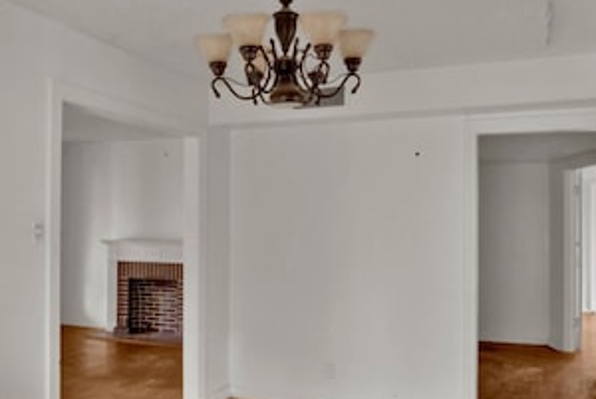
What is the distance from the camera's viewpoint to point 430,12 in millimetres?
3387

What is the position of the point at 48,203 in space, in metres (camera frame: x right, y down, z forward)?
(-1.33, 0.02, 3.40)

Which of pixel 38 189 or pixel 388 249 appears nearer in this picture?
pixel 38 189

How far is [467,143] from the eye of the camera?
4705mm

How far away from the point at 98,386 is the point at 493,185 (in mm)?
4972

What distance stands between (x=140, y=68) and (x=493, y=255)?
5.06m

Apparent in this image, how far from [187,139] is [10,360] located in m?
2.32

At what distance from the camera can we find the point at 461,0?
3.21 metres

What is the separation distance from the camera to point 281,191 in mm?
5201

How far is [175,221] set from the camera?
7695 mm

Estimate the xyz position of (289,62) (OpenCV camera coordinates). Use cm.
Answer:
(-3, -50, 238)

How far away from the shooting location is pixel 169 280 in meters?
7.72

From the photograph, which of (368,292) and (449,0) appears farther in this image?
(368,292)

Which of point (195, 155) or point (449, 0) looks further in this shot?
point (195, 155)

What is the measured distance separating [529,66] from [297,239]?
2126 mm

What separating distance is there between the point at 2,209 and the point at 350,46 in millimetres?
1890

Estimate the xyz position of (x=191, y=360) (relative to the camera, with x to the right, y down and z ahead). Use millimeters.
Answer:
(-829, 1255, 4945)

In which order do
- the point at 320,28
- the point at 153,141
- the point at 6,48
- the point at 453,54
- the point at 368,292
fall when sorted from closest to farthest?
1. the point at 320,28
2. the point at 6,48
3. the point at 453,54
4. the point at 368,292
5. the point at 153,141

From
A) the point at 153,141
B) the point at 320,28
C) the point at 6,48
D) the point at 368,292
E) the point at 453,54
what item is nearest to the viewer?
the point at 320,28

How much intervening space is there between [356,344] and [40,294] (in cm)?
249

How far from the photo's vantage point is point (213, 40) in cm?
244

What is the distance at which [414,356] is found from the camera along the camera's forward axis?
478cm

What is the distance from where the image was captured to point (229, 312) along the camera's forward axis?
5306 mm
